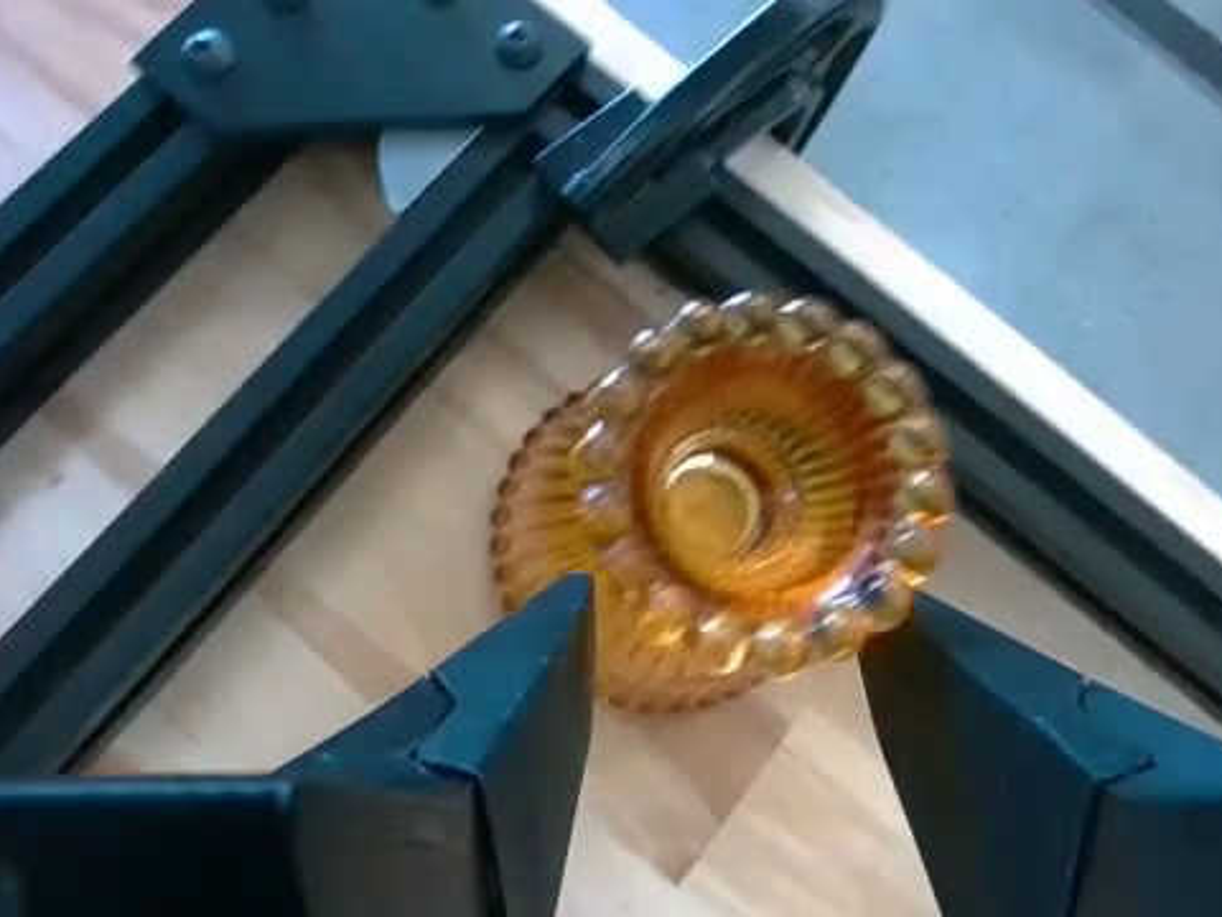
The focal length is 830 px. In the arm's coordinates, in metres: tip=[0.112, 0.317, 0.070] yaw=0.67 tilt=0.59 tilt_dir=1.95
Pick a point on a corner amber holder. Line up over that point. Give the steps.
Corner amber holder: pixel (731, 482)
Going straight down, the gripper lands at: (732, 610)
Gap right in the image ≈ -0.002 m
Gap up in the image ≈ 0.015 m
Image right, in the arm's axes = (cos(yaw), sin(yaw)) = (cos(0.67), sin(0.67)) = (0.784, 0.621)
Image up, in the arm's axes = (-sin(yaw), cos(yaw)) = (-0.621, 0.784)
Move = gap right × image right + gap up × image up = -0.002 × (0.784, 0.621) + 0.015 × (-0.621, 0.784) = (-0.011, 0.011) m
Goal = tip + move = (0.112, 0.317) + (-0.011, 0.011) = (0.101, 0.328) m
Distance to move = √((-0.011)² + 0.011²) = 0.016 m
Lined up already (within 0.02 m)? 0.016 < 0.02, so yes
